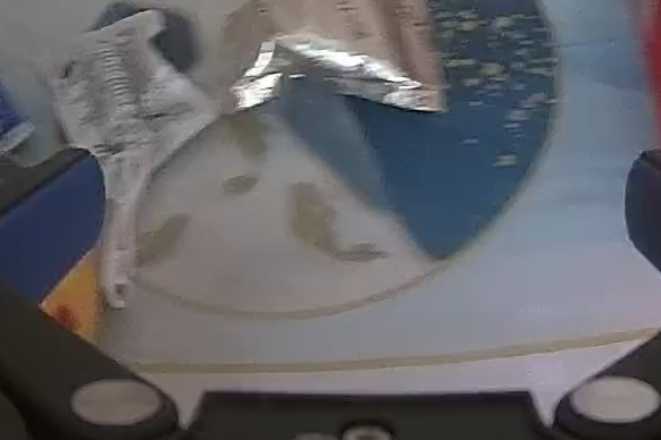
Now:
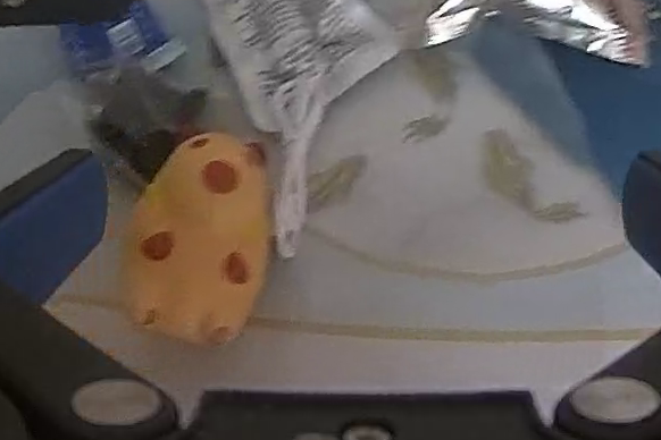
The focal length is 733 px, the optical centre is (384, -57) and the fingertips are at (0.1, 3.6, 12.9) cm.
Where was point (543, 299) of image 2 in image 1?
[346, 332]
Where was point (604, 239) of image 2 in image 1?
[401, 275]
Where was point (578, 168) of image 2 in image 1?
[377, 212]
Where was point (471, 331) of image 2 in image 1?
[281, 364]
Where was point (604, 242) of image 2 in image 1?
[401, 277]
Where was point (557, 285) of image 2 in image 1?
[358, 318]
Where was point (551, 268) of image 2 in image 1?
[352, 303]
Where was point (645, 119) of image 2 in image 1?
[443, 162]
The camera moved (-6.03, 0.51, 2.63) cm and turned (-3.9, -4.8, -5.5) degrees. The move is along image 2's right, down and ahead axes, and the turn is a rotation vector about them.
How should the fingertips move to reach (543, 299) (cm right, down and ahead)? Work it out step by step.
In image 1: (346, 332)
Lens distortion: too large to triangulate
Depth by eye ~ 22.6 cm
Right of the camera ~ 5.5 cm
Down from the camera ~ 12.3 cm
Offset = (right, down, depth) - fingertips = (5.5, 12.3, 22.6) - (0.1, 3.6, 12.9) = (5.4, 8.7, 9.7) cm
Between the fingers? no
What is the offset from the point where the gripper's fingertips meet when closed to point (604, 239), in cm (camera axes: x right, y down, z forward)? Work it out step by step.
In image 1: (401, 275)
Lens distortion: too large to triangulate
Depth by eye ~ 23.3 cm
Right of the camera ~ 7.7 cm
Down from the camera ~ 10.4 cm
Offset = (right, down, depth) - fingertips = (7.7, 10.4, 23.3) - (0.1, 3.6, 12.9) = (7.6, 6.8, 10.4) cm
Between the fingers? no
